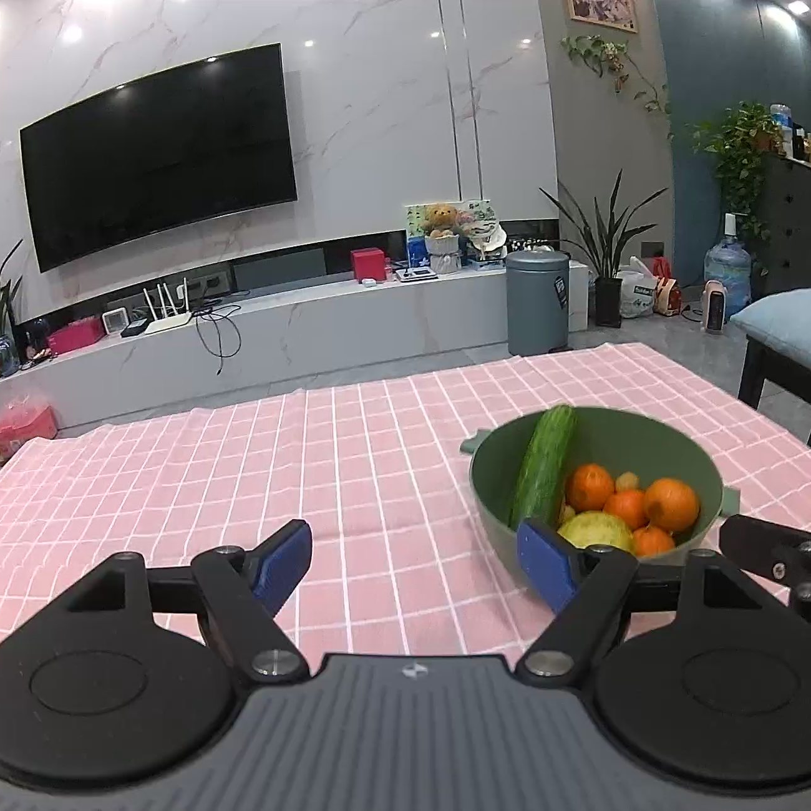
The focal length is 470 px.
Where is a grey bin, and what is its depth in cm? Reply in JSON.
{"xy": [534, 274], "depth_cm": 160.7}
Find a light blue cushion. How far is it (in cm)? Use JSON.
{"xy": [791, 319], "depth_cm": 56.5}
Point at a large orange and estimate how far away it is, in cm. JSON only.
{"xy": [669, 500], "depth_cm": 30.7}
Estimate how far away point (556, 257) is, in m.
1.60
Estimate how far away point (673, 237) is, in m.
2.19
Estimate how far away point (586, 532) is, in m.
0.29
